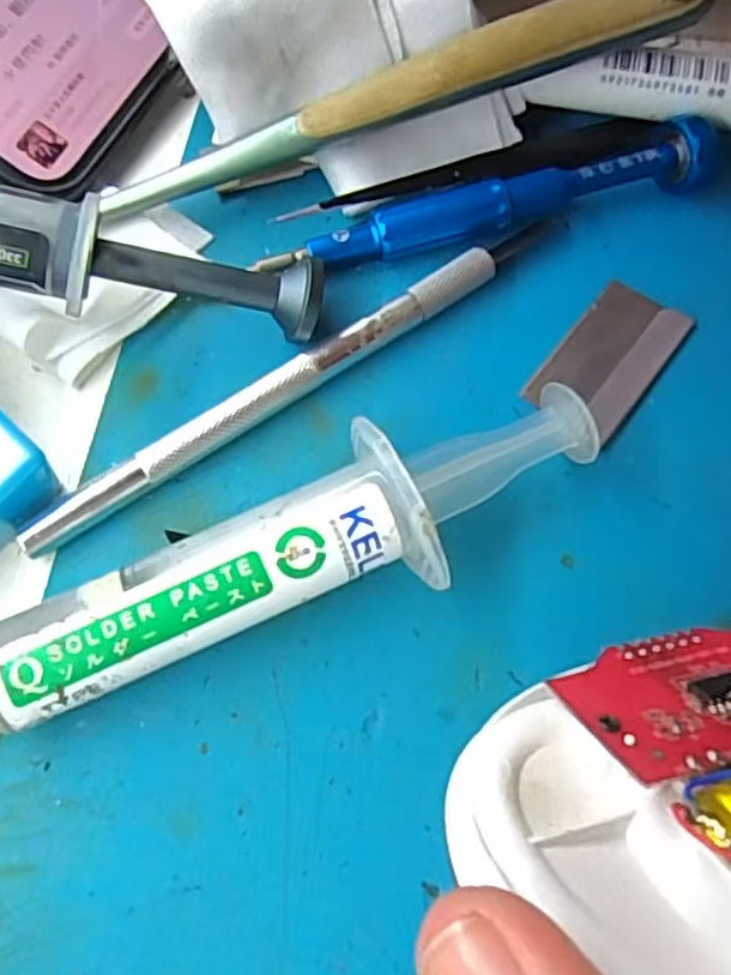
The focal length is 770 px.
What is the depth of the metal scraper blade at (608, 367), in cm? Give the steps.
Opposite edges: (694, 319), (598, 451)
Actual size ≈ 3.4 cm
Apparent size = sqrt((694 - 598)^2 + (451 - 319)^2) = 163 px
Depth = focal length * actual size / apparent size = 770 * 3.4 / 163 = 16.1 cm
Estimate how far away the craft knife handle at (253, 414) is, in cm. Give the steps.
Opposite edges: (18, 548), (497, 257)
Actual size ≈ 11.4 cm
Apparent size = sqrt((497 - 18)^2 + (548 - 257)^2) = 560 px
Depth = focal length * actual size / apparent size = 770 * 11.4 / 560 = 15.7 cm
